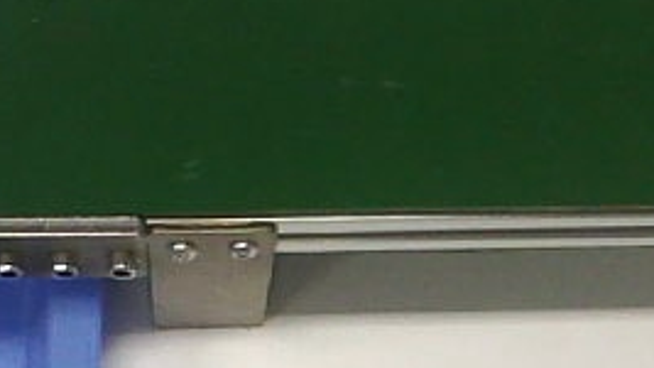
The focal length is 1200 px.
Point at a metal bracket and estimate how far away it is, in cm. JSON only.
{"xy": [206, 263], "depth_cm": 32.2}
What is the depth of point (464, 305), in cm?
38.0
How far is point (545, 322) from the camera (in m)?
0.380
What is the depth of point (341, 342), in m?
0.372
